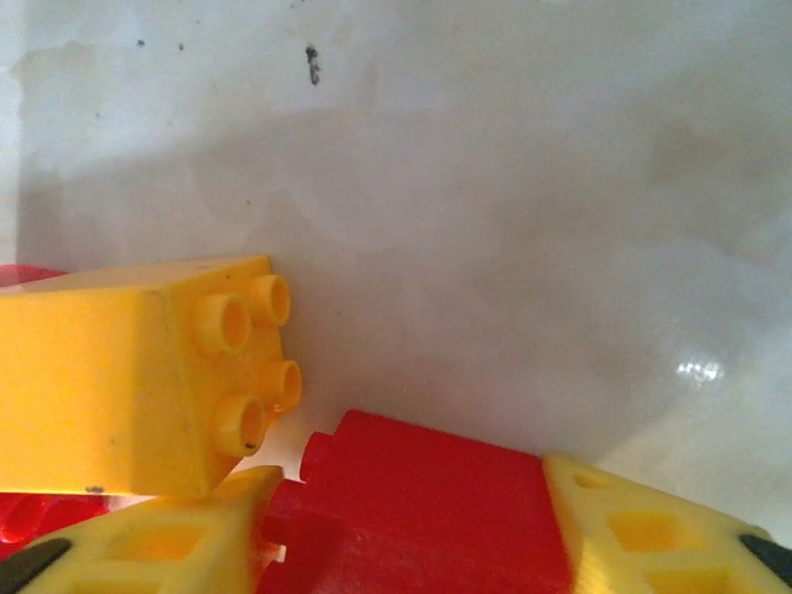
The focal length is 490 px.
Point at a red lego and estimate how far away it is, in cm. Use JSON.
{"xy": [402, 507], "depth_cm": 7.1}
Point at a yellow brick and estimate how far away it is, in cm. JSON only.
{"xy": [146, 376], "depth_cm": 6.7}
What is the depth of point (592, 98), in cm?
7.7
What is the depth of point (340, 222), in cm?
8.9
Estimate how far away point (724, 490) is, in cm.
8.7
